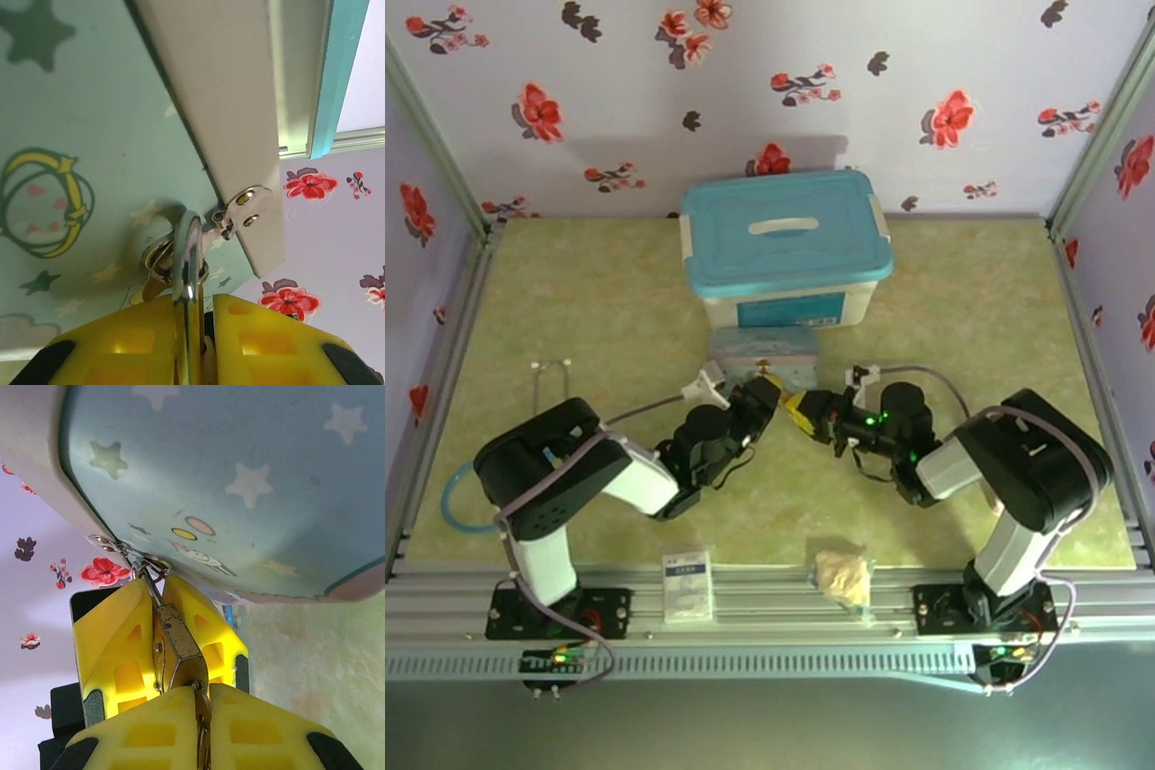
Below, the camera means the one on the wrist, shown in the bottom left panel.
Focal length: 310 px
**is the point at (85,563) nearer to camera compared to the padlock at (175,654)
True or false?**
false

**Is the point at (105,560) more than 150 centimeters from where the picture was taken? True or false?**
false

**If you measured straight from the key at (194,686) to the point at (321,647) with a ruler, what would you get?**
16.0 centimeters

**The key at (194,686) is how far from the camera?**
8.7 centimeters

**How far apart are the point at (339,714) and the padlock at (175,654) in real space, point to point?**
17.6 centimeters

